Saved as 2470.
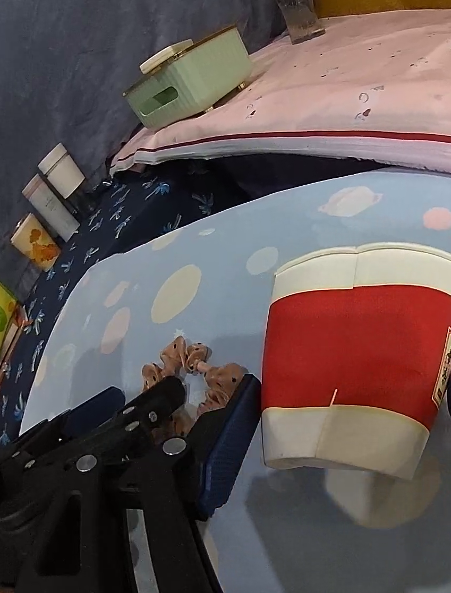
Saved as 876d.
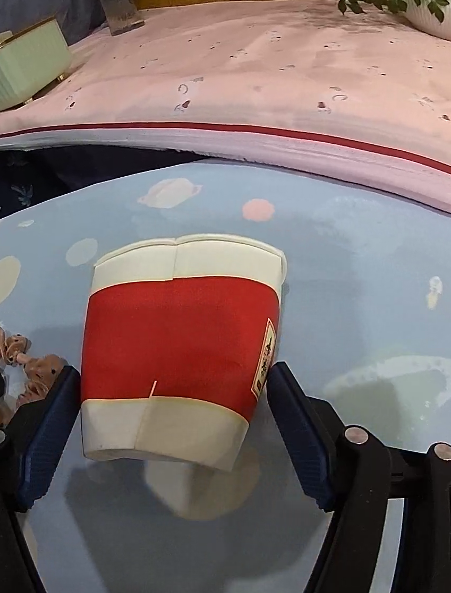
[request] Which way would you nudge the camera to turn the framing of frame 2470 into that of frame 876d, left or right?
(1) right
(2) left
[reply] 1
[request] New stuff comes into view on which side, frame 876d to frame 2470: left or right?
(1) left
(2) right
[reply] 1
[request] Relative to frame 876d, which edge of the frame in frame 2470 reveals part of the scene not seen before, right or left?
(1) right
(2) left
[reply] 2
